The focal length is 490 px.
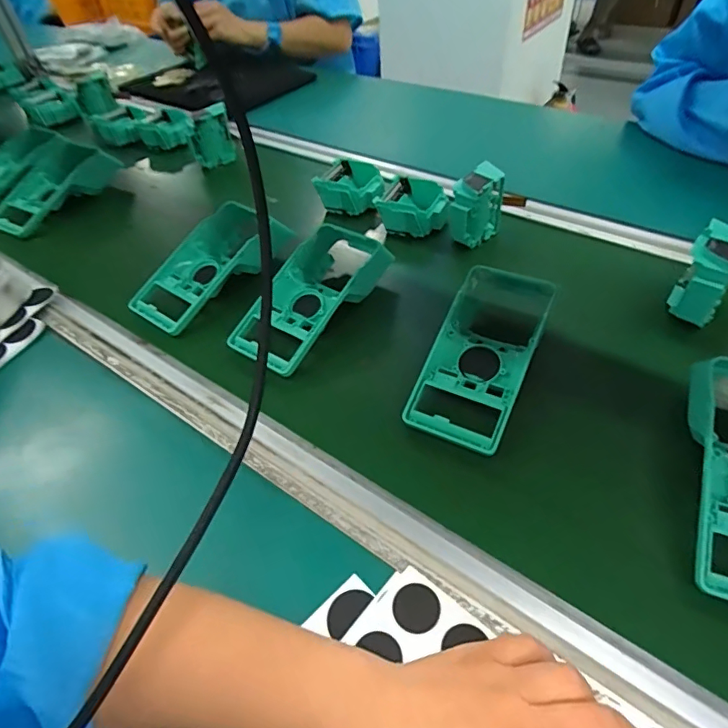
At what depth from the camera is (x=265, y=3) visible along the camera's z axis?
3.299 feet

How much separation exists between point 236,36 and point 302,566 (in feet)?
3.72

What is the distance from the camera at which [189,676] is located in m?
0.24

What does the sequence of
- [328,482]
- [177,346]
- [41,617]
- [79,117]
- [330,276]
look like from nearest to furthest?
[41,617] → [328,482] → [177,346] → [330,276] → [79,117]

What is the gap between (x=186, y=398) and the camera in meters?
0.45

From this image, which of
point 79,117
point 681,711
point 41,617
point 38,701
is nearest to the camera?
point 38,701

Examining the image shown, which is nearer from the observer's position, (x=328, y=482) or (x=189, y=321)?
(x=328, y=482)

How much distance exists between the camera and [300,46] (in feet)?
3.32

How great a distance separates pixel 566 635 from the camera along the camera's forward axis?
0.30 m

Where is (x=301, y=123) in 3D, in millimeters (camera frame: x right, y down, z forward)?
(-122, -468, 960)

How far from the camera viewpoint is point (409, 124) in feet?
3.27

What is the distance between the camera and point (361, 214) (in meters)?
0.65

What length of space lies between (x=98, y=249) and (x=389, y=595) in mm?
653

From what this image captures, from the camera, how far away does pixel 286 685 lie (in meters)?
0.23

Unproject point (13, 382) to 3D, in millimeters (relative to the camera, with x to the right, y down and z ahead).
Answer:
(-344, 18, 485)

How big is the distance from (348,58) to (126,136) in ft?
1.79

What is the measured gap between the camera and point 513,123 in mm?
1019

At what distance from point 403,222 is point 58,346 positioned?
409mm

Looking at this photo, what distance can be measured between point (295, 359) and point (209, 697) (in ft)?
0.92

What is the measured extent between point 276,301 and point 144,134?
54.5cm

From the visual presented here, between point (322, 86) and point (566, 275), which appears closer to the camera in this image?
point (566, 275)

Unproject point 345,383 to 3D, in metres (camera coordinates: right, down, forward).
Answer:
(-0.018, 0.018, 0.458)

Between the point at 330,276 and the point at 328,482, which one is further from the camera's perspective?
the point at 330,276
